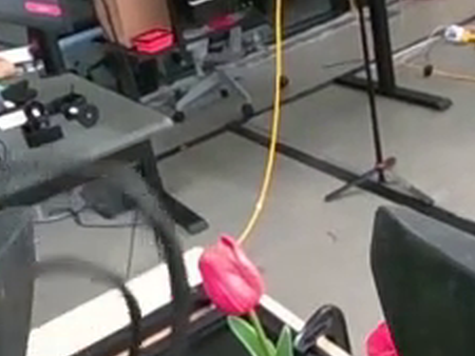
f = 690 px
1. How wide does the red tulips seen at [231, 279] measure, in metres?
It's about 0.035 m across.
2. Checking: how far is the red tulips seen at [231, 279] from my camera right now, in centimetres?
It's 43.3 cm away.
